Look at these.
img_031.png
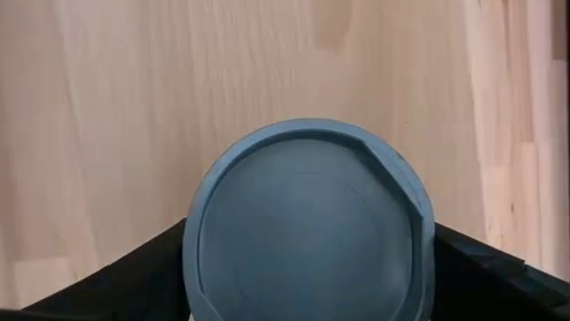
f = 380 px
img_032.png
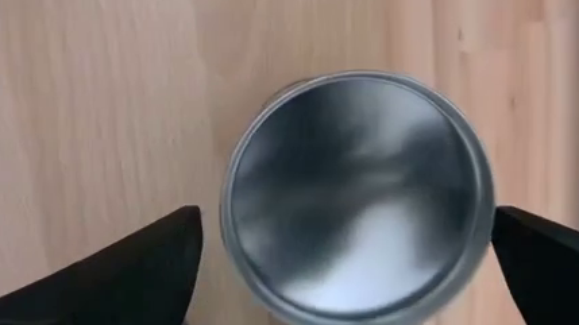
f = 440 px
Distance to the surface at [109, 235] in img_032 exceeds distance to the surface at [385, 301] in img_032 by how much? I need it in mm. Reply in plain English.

by 94 mm

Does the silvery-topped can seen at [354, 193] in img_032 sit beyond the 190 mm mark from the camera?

No.

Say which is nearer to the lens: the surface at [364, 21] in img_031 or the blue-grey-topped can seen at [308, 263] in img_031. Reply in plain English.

The closer one is the blue-grey-topped can seen at [308, 263] in img_031.

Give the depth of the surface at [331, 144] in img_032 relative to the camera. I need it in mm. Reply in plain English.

About 118 mm from the camera.

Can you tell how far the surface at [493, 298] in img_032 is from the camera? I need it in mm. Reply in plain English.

That's 377 mm.

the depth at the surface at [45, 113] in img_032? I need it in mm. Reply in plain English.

I'd estimate 203 mm.

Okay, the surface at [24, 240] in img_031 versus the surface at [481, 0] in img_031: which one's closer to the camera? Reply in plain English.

Closer: the surface at [24, 240] in img_031

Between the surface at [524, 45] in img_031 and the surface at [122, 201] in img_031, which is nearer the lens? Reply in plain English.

The surface at [122, 201] in img_031 is closer to the camera.

